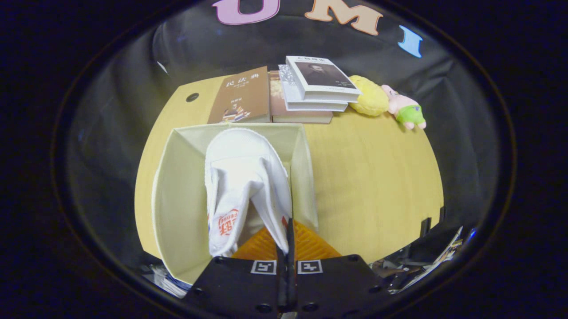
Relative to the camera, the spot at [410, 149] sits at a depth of 38.1 centimeters.
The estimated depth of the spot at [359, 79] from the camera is 37.4 centimeters.
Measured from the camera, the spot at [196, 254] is 16.9 centimeters away.
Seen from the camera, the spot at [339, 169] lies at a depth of 33.8 centimeters.
